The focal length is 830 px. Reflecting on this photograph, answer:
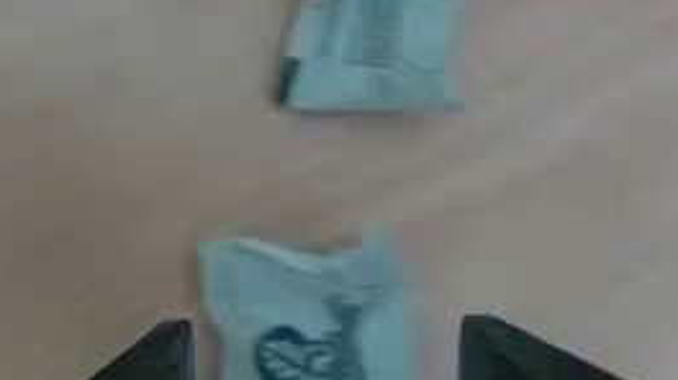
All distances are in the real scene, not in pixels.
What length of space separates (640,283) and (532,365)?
7.1cm

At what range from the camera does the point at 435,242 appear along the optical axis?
137 millimetres

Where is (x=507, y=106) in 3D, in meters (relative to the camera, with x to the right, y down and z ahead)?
(0.027, -0.014, 0.142)

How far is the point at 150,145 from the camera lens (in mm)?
118

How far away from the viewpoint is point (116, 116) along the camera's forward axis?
116 mm

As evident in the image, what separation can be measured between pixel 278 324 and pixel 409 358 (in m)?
0.023

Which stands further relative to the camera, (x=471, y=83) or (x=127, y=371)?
(x=471, y=83)

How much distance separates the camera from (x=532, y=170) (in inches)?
5.67

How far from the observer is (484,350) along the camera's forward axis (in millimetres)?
99

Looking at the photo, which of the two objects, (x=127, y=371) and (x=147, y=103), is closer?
(x=127, y=371)

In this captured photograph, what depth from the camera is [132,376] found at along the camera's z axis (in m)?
0.085

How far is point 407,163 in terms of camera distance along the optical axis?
135 mm

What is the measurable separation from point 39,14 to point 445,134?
0.066 meters

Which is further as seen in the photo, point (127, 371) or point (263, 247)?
point (263, 247)

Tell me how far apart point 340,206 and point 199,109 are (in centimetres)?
2.7

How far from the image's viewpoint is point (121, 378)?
8.4cm

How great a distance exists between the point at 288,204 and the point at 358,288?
0.017 metres

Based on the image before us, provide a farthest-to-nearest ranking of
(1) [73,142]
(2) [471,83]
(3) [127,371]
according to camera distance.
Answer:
(2) [471,83] > (1) [73,142] > (3) [127,371]

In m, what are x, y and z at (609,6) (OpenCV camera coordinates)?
(0.046, -0.031, 0.149)

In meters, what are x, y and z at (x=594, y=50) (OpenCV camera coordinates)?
(0.043, -0.024, 0.148)

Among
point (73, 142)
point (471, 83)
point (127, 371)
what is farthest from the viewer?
point (471, 83)

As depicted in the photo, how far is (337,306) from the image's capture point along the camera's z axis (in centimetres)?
12.6

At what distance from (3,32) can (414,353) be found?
79mm
